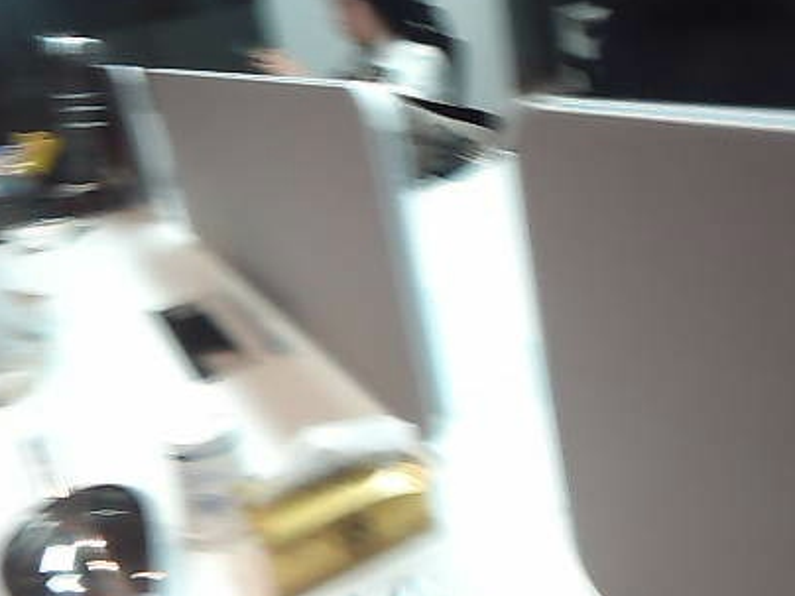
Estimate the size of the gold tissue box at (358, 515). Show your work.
Physical span: about 12.5 cm
Endpoints: (266, 552), (427, 488)
Apparent span = sqrt((427 - 266)^2 + (552 - 488)^2) = 173 px
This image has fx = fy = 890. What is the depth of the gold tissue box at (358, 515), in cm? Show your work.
Depth = focal length * physical span / apparent span = 890 * 12.5 / 173 = 64.3 cm
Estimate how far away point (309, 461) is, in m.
0.677
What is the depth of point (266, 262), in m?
1.163
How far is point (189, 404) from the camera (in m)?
1.039
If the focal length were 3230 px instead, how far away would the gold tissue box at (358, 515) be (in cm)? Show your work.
Depth = focal length * physical span / apparent span = 3230 * 12.5 / 173 = 233.4 cm
